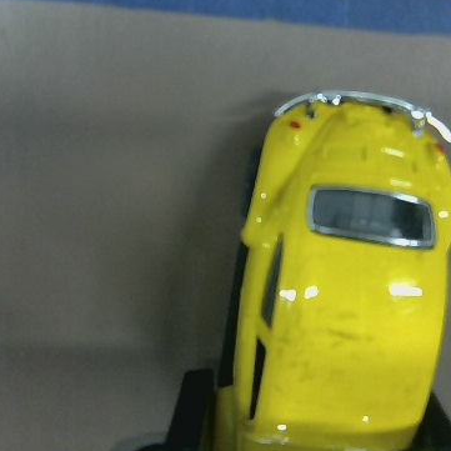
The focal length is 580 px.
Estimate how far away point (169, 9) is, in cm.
13.9
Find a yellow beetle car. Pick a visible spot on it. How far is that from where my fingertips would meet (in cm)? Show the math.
Where the fingertips would meet: at (300, 404), depth ≈ 16.0 cm
Yellow beetle car: at (336, 322), depth ≈ 11.5 cm
Forward = object depth − fingertip depth = 11.5 − 16.0 = -4.5 cm
Right of the fingertips ≈ 0.4 cm
Down from the fingertips ≈ -3.3 cm
Distance = √(forward² + right² + down²) = √((-4.5)² + 0.4² + (-3.3)²) = 5.6 cm
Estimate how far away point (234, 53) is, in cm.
14.1
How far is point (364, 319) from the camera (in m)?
0.12
